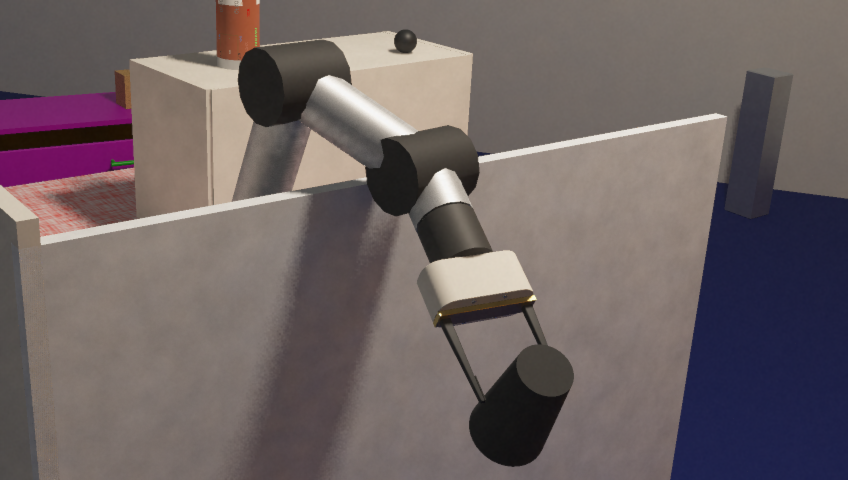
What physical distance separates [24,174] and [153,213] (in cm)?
110.1

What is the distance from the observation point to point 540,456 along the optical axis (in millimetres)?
1540

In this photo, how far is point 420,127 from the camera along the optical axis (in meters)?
1.838

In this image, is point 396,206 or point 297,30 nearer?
point 396,206

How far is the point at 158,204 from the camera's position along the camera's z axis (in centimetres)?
171.9

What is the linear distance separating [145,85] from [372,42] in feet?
1.428

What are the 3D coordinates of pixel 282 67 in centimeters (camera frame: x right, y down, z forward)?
(-14.4, -17.5, 110.2)

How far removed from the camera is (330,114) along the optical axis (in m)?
1.126

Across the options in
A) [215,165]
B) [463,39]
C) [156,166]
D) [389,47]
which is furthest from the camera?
[463,39]

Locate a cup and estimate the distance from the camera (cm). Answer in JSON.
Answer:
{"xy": [522, 406], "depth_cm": 96.1}

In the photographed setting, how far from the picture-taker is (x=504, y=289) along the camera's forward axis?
1048 millimetres

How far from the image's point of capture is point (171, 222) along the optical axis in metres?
1.053

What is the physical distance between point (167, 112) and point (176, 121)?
0.089ft

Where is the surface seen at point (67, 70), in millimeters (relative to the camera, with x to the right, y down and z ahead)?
(-1749, -832, 5323)

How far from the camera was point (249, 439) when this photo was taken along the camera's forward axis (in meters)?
1.201

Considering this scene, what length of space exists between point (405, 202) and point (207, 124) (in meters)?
0.544

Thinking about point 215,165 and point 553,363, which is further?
point 215,165

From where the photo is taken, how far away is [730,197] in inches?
168.57
